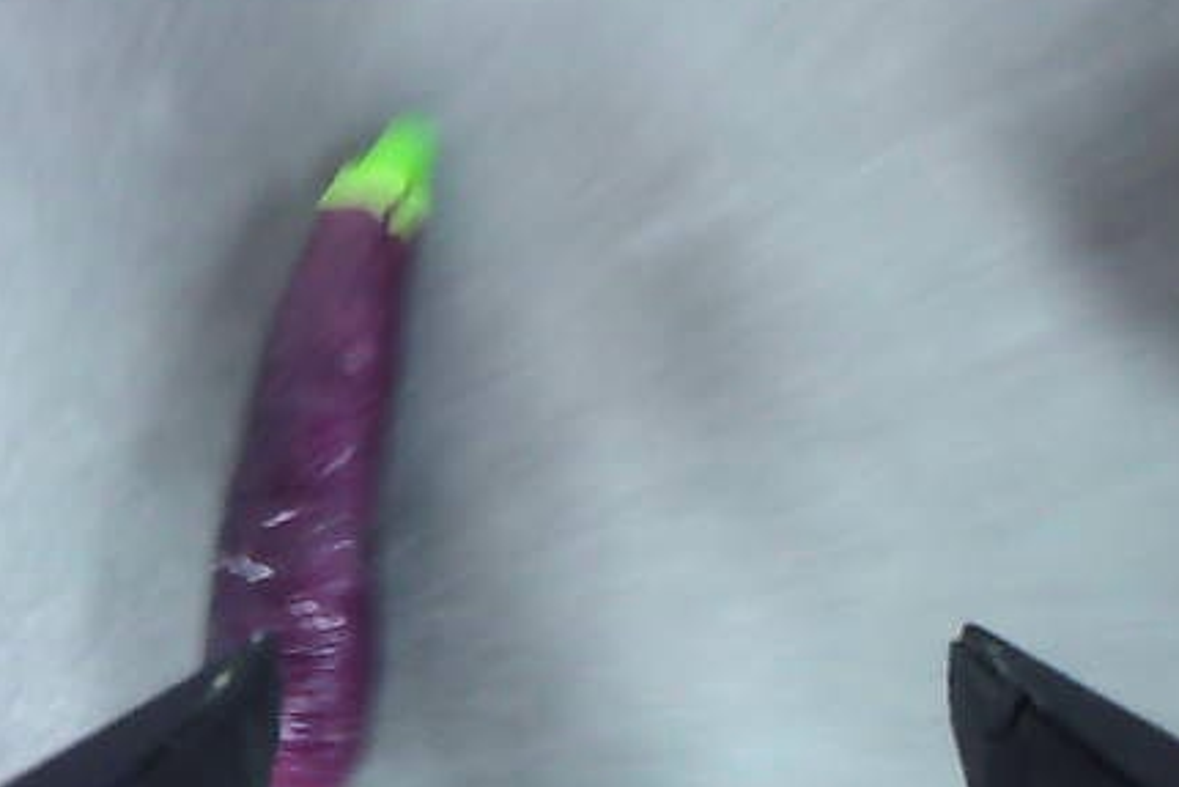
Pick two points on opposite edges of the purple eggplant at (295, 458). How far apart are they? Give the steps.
Physical span ≈ 3.1 cm
Edges: (242, 452), (378, 468)
Span in pixels = √((378 − 242)² + (468 − 452)²) = 137 px
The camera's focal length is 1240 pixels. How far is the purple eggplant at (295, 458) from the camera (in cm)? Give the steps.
Depth = focal length × physical span ÷ span in pixels = 1240 × 3.1 ÷ 137 = 28.1 cm
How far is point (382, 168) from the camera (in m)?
0.318
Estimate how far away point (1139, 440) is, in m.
0.319
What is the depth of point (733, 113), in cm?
33.9
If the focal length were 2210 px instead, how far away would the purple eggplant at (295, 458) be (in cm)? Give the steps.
Depth = focal length × physical span ÷ span in pixels = 2210 × 3.1 ÷ 137 = 50.0 cm
